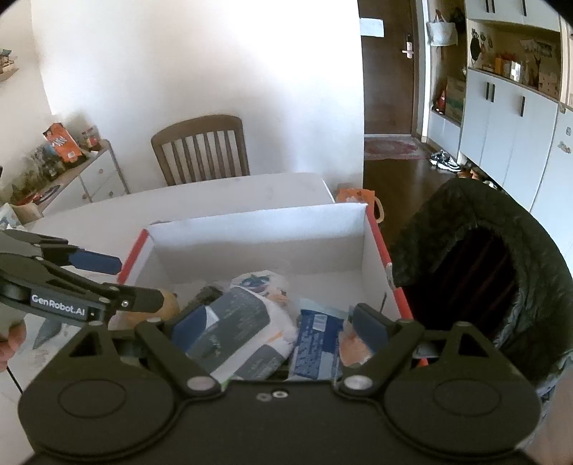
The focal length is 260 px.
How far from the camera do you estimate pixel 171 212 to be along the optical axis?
1.788ft

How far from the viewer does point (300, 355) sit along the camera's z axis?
0.223 metres

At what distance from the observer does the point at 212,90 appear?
1034mm

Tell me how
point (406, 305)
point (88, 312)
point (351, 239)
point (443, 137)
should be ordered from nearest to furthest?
point (88, 312) → point (406, 305) → point (351, 239) → point (443, 137)

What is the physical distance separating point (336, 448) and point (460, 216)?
568 millimetres

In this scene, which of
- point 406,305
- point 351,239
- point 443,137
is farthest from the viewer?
point 443,137

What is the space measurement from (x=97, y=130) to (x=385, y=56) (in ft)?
8.788

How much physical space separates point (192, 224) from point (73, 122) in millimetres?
1404

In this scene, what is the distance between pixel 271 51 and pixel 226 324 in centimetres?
113.9

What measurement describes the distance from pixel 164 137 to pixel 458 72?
258.6cm

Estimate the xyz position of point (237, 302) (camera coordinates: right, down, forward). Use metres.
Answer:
(-0.039, 0.054, 0.242)

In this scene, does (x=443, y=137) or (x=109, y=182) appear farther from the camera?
(x=443, y=137)

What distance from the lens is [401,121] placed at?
2607 mm

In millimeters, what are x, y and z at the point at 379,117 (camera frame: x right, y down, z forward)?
(1094, -1414, 2579)

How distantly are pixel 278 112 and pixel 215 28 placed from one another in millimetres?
499

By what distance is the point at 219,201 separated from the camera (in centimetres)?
55.0

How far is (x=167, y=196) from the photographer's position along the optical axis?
0.604 metres

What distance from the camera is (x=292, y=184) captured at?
0.567 m

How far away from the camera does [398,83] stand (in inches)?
91.16

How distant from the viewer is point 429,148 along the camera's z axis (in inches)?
95.99

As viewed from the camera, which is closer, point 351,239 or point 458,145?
point 351,239

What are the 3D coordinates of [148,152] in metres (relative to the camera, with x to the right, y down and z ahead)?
(-0.686, -0.480, 1.208)

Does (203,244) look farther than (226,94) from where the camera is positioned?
No
